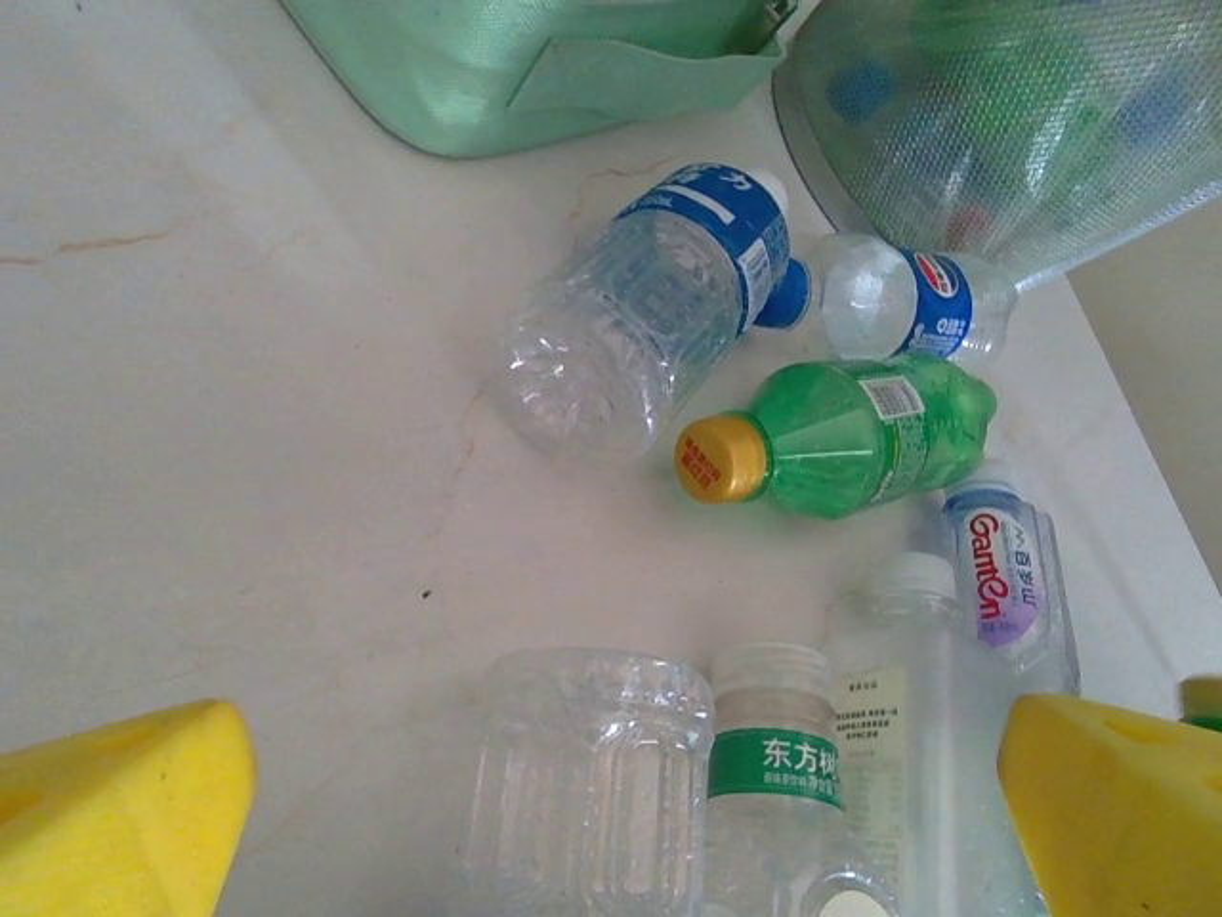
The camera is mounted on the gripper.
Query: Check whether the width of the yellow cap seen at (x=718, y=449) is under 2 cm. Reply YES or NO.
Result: NO
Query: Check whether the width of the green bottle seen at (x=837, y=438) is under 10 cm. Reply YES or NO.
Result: YES
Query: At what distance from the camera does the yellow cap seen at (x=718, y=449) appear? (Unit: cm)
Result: approx. 24.8 cm
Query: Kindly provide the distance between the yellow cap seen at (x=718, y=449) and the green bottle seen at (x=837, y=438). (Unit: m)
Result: approx. 0.047 m
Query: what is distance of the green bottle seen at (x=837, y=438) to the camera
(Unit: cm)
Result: approx. 26.3 cm
